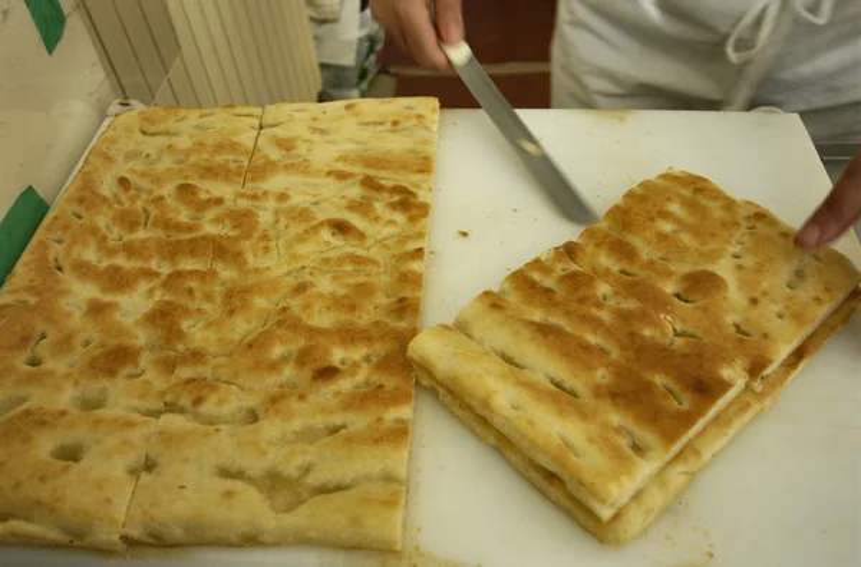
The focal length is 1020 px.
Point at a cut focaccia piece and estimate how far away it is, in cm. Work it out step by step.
Position in the image: (672, 471)
Endpoints: (530, 480), (857, 307)
Size in pixels = √((857 - 530)² + (480 - 307)²) = 370 px
Actual size ≈ 31.7 cm
Depth = focal length × actual size / size in pixels = 1020 × 31.7 / 370 = 87.4 cm
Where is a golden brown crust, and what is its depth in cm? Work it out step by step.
Position in the image: (306, 345)
Endpoints: (246, 543), (375, 104)
Size in pixels = √((375 - 246)² + (543 - 104)²) = 458 px
Actual size ≈ 42.1 cm
Depth = focal length × actual size / size in pixels = 1020 × 42.1 / 458 = 93.8 cm
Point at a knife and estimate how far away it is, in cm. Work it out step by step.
Position in the image: (518, 134)
Endpoints: (432, 13), (586, 223)
Size in pixels = √((586 - 432)² + (223 - 13)²) = 260 px
Actual size ≈ 30.0 cm
Depth = focal length × actual size / size in pixels = 1020 × 30.0 / 260 = 117.7 cm
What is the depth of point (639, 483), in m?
0.844
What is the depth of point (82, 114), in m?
1.195
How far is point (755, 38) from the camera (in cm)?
114.9
